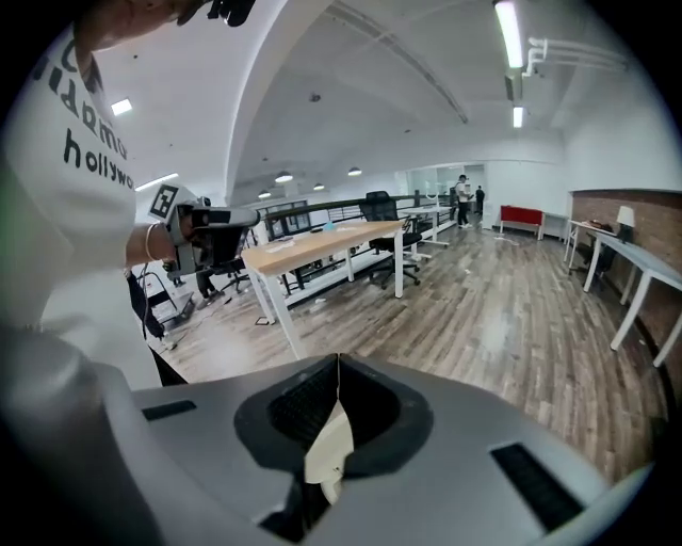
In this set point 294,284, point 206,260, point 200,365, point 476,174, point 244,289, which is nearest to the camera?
point 206,260

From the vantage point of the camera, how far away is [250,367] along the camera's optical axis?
3.365 ft

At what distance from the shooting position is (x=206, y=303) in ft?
6.78

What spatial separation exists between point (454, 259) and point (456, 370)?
201.3 centimetres

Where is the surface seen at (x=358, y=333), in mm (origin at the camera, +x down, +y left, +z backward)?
(454, -146, -1245)

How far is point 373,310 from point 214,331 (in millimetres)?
1720

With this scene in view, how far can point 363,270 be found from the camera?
230.5 cm

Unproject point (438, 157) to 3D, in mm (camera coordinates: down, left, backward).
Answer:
(-3870, -3180, -4025)

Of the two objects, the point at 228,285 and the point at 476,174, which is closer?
the point at 228,285

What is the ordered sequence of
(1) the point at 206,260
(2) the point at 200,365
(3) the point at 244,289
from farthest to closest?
(3) the point at 244,289
(2) the point at 200,365
(1) the point at 206,260

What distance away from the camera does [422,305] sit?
4.636 feet

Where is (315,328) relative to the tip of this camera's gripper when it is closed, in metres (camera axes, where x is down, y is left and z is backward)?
(0.404, 0.206, -1.252)

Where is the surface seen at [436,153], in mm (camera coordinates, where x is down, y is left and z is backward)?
(-3978, -3087, -3962)

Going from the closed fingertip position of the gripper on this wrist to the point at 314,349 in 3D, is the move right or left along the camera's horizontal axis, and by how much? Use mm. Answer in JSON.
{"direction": "left", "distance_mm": 185}

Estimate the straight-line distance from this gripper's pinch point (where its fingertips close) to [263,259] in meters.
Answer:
0.80

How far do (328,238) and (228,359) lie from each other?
1278 millimetres

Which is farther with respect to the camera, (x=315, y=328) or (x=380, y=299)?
(x=380, y=299)

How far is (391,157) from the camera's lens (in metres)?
4.25

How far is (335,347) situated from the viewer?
1144 mm

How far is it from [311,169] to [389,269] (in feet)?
15.32

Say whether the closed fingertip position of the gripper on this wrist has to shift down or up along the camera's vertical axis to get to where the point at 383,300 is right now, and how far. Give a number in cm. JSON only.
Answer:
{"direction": "down", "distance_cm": 18.8}

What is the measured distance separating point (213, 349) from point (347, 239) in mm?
1562

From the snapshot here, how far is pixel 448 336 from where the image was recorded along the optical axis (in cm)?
102.9

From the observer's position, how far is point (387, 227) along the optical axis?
3.862ft

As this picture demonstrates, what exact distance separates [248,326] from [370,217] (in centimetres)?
198.6

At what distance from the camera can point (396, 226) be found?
126.4 cm

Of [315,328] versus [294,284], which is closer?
[315,328]
